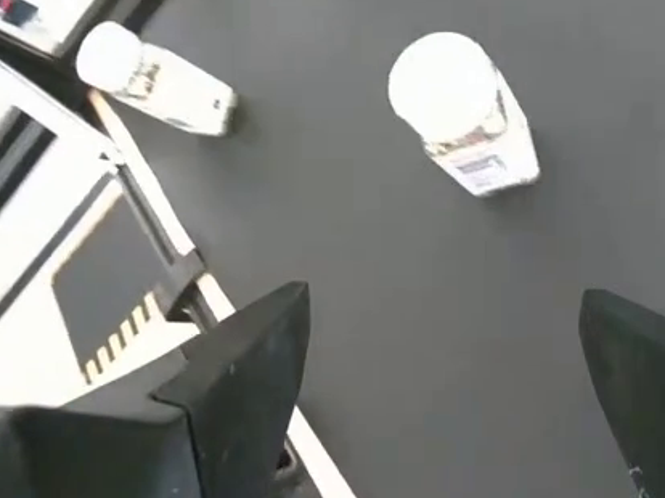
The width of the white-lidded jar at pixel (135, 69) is 4.7 centimetres.
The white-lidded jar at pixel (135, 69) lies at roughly 35.6 centimetres from the camera.
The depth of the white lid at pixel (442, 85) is 22.5 centimetres.
